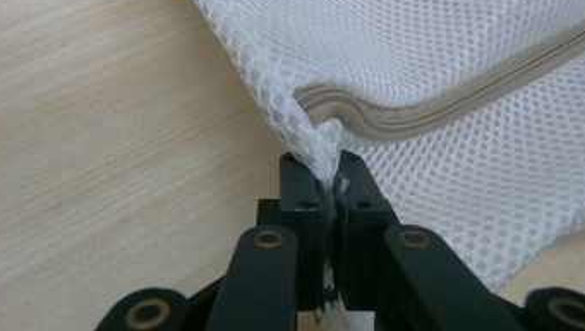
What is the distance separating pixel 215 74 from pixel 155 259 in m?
0.07

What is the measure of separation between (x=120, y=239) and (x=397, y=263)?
3.52 inches

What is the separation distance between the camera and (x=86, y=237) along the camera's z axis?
0.376 ft

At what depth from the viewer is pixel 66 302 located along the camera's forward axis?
0.351ft

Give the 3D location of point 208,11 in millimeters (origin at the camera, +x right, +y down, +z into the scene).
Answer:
(-25, -47, 111)

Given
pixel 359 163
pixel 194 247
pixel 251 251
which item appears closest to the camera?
pixel 251 251

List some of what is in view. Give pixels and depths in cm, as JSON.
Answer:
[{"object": "beige zipper", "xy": [476, 90], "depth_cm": 15.4}]

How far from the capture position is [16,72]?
0.424ft

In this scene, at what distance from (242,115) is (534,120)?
0.401ft

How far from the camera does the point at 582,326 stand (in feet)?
0.17

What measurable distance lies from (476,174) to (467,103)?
0.03 metres

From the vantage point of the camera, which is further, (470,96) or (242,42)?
(470,96)

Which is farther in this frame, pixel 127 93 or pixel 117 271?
pixel 127 93

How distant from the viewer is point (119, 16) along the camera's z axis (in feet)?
0.48

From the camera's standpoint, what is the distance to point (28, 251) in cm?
11.0

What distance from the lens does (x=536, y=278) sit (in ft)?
0.46

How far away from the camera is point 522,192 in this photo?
0.13 metres

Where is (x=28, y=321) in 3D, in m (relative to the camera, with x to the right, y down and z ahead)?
(-0.074, 0.044, 0.103)
